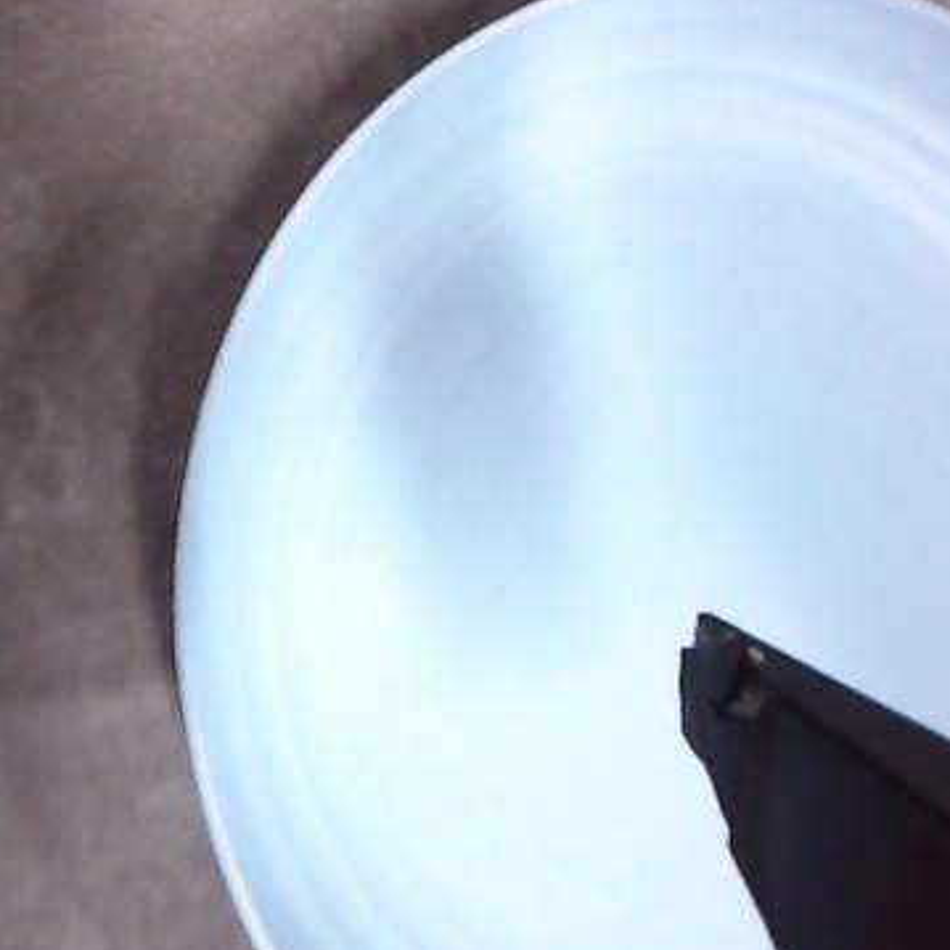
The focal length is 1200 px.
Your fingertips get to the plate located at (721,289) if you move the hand 77 millimetres right, 15 millimetres up and 107 millimetres forward.
